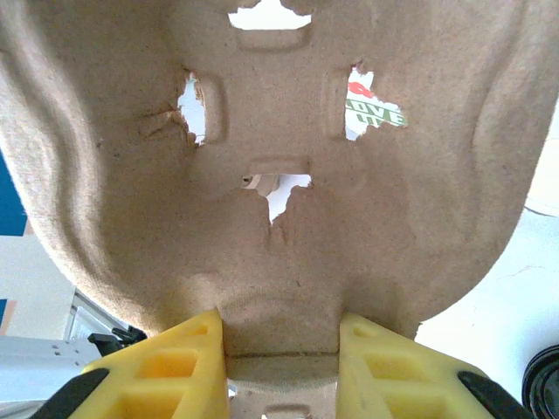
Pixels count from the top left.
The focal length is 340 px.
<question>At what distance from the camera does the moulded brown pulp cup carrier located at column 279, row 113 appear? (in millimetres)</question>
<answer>From where the picture was taken, the moulded brown pulp cup carrier located at column 279, row 113 is about 106 millimeters away.</answer>
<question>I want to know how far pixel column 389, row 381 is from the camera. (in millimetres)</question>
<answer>The scene depth at pixel column 389, row 381 is 61 millimeters.</answer>
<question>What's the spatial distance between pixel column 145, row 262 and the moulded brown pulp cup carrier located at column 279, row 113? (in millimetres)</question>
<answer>The segment joining pixel column 145, row 262 and the moulded brown pulp cup carrier located at column 279, row 113 has a length of 58 millimeters.</answer>
